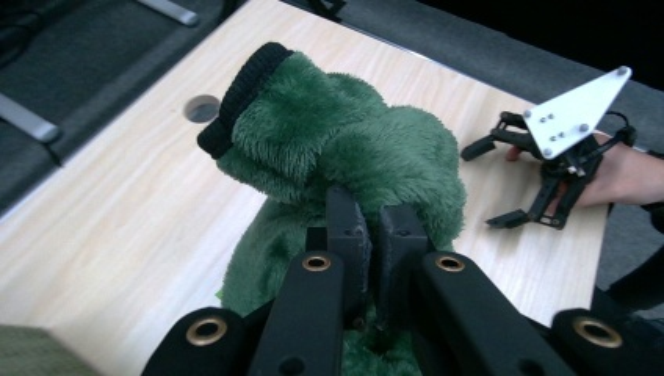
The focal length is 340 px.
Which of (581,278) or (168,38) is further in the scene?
(168,38)

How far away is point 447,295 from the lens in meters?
0.06

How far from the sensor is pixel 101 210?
1.265 feet

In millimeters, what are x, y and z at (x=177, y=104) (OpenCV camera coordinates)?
(-210, -114, 460)

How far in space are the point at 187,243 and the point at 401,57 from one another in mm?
399

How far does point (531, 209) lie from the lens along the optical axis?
354 millimetres

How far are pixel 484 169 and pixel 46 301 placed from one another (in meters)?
0.51

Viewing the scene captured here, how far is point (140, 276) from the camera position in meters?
0.35

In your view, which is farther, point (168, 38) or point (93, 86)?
point (168, 38)

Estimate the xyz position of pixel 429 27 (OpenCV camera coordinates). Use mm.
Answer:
(442, -728, 1532)

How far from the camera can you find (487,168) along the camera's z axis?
0.43m

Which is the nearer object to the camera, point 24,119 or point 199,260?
point 199,260

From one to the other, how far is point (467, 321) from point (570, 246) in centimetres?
42.0

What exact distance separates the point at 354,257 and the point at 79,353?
14.54 inches

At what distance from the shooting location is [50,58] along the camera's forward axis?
53.87 inches

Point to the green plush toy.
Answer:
[351, 148]

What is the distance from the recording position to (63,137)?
1.21m

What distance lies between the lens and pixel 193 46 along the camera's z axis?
56.59 inches
